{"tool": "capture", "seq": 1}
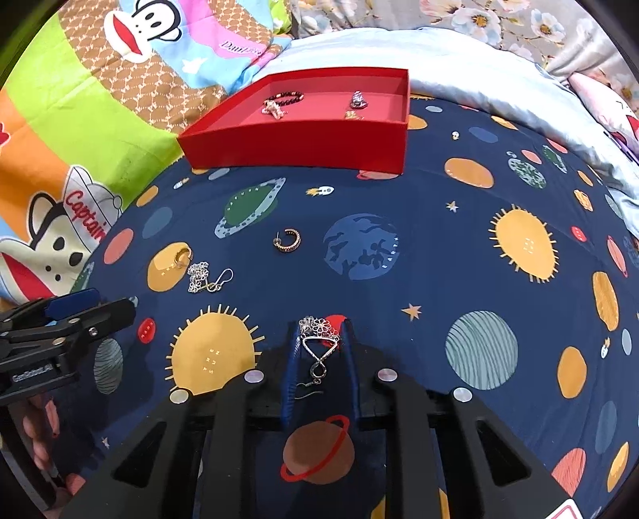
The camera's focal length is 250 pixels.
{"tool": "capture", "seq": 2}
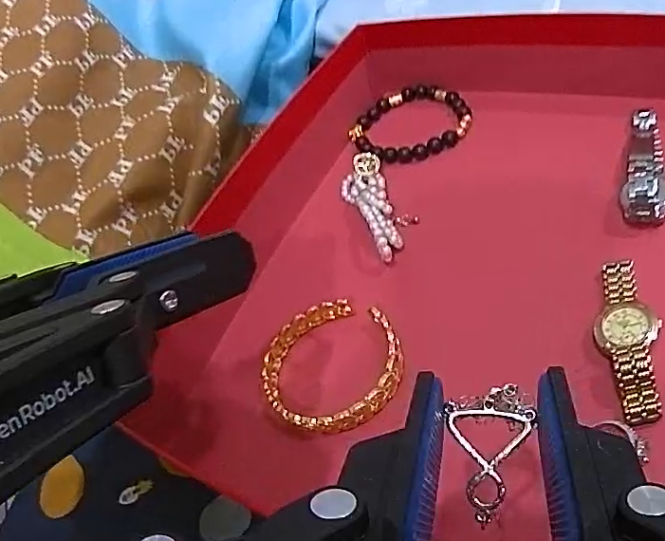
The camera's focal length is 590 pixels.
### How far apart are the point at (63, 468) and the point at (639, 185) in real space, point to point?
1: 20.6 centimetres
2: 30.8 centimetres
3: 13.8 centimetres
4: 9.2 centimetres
2

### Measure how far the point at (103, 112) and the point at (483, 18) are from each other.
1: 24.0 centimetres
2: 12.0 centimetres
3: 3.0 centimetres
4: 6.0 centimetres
1

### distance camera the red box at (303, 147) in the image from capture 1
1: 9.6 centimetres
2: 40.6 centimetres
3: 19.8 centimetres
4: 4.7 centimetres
3

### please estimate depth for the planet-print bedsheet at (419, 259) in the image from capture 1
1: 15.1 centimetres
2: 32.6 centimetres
1

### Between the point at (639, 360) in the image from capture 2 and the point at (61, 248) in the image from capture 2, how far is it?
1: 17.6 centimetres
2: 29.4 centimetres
2

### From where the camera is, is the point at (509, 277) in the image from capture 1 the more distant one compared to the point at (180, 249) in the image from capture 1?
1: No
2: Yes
1

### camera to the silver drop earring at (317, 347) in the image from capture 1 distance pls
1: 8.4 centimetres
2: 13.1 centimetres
2

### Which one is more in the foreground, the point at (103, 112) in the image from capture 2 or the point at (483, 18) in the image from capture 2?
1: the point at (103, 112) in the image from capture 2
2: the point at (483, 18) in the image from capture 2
2

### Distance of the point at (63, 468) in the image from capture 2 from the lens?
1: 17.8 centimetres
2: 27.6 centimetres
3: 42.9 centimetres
2

